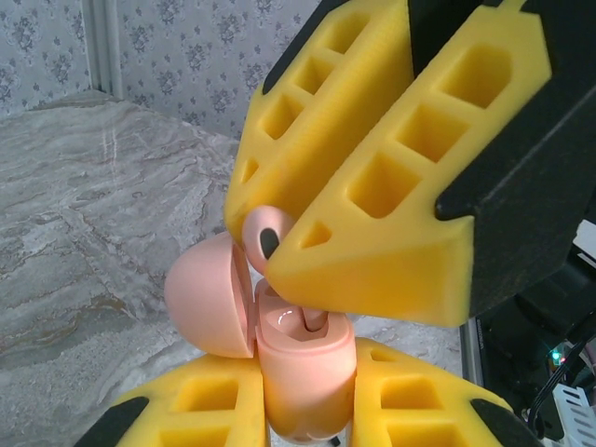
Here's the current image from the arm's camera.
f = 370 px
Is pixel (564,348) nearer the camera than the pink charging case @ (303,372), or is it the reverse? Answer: pink charging case @ (303,372)
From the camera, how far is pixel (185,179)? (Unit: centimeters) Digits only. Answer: 52.8
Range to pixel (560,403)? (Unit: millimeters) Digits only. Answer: 381
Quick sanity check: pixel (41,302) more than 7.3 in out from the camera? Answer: yes
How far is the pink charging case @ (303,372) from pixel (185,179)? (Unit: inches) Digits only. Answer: 19.6
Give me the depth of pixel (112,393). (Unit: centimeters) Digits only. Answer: 28.7
